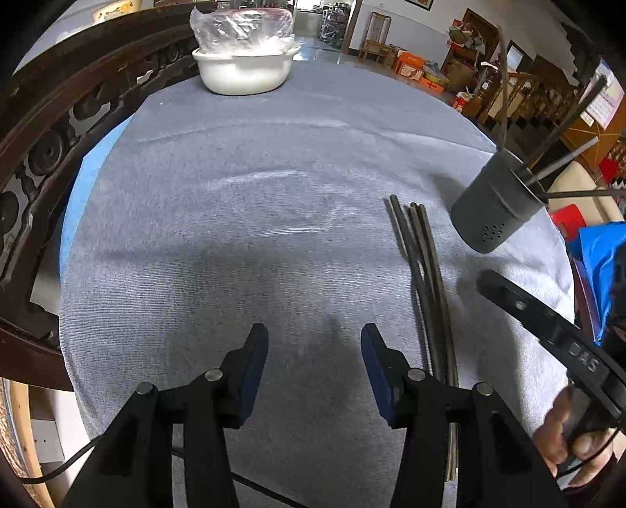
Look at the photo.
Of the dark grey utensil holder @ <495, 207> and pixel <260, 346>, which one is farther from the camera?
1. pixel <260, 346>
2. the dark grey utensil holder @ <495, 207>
2.
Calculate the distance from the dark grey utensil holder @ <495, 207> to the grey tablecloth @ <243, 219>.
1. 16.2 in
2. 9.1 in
2.
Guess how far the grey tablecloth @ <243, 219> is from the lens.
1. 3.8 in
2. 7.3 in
2.
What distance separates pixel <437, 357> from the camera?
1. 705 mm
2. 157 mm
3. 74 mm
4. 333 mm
2.
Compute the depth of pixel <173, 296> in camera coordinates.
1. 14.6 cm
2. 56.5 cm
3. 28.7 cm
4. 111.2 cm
1.
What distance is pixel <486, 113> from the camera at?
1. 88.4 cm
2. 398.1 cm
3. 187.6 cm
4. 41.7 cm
3.
